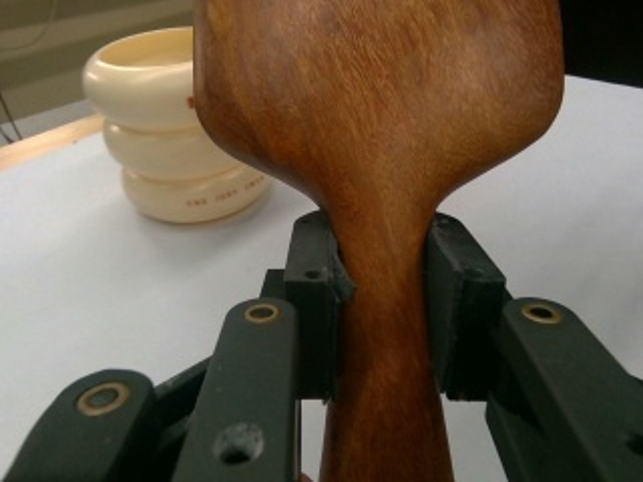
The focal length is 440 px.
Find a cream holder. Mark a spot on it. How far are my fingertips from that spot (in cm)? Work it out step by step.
Where the fingertips would meet: at (368, 249), depth ≈ 11.2 cm
Cream holder: at (189, 185), depth ≈ 26.3 cm
Ahead = object depth − fingertip depth = 26.3 − 11.2 = 15.1 cm
Right of the fingertips ≈ -9.4 cm
Down from the fingertips ≈ -3.6 cm
Straight-line distance = √(ahead² + right² + down²) = √(15.1² + (-9.4)² + (-3.6)²) = 18.1 cm
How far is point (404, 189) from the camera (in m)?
0.081
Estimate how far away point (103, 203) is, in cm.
30.9
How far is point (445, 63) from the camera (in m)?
0.082
